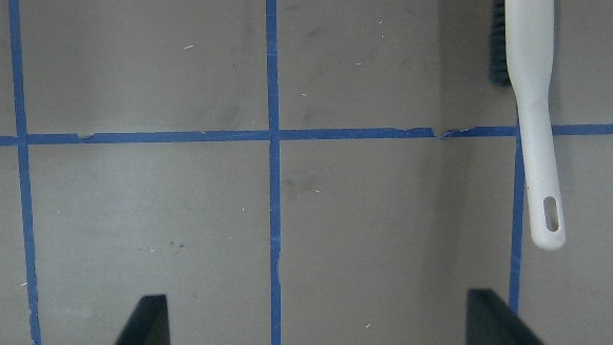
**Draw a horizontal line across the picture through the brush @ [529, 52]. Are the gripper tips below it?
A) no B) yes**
B

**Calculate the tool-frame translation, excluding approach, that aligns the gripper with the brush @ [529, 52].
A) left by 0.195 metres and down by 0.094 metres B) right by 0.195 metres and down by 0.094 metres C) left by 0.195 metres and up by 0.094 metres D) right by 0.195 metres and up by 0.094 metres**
D

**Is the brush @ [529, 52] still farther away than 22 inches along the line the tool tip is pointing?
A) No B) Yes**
A

